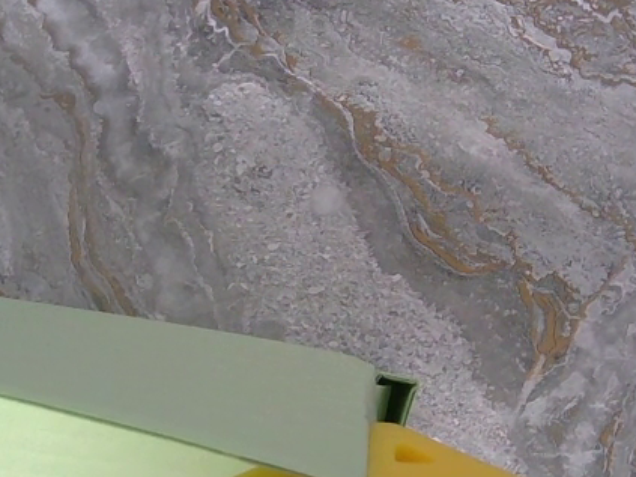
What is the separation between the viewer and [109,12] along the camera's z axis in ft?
0.821

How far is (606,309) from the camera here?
0.677 feet

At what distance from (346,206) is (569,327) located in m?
0.092

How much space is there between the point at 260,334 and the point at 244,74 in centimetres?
10.5

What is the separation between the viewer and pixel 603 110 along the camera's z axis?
0.225m

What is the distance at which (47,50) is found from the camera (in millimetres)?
248

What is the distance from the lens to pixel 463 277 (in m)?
0.213

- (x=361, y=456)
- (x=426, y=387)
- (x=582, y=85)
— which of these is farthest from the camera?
(x=582, y=85)

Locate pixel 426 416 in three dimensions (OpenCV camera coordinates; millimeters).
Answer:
(38, 62, 202)

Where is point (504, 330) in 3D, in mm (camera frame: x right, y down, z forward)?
(67, 33, 207)

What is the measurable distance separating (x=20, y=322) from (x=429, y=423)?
0.143 meters

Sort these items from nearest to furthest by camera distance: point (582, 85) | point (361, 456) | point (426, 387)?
point (361, 456), point (426, 387), point (582, 85)

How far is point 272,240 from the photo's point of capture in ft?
0.727

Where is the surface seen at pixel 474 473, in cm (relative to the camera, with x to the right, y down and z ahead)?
(2.0, 3.0, 7.4)

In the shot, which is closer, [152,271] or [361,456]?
[361,456]

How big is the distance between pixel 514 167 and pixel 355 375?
153mm

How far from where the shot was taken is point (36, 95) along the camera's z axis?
0.797 ft

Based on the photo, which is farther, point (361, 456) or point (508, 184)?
point (508, 184)

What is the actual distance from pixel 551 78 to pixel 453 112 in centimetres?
4.3

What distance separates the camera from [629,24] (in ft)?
0.765

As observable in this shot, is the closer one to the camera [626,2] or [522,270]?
[522,270]

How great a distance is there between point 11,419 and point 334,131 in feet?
0.544

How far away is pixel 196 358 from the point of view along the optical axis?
0.308 feet
